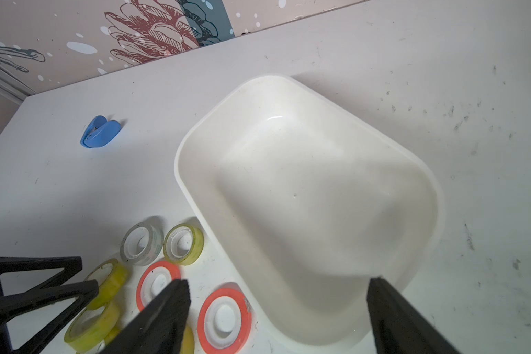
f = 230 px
Prompt: Measured only along the gripper's pointing direction, how far away from the fingertips is the yellow tape located at (111, 272)?
Response: Roughly 4.6 inches.

Prompt: Is the target, the yellow roll located at (93, 324), left or right of where the fingers are?
Response: Left.

Prompt: Using the camera on the wrist, should the hand be nudged up or down to point right at the yellow roll located at (93, 324)?
Response: Down.

Prompt: how far left-right is the yellow tape located at (111, 272) relative to the hand
Response: Left: 7.5 inches.

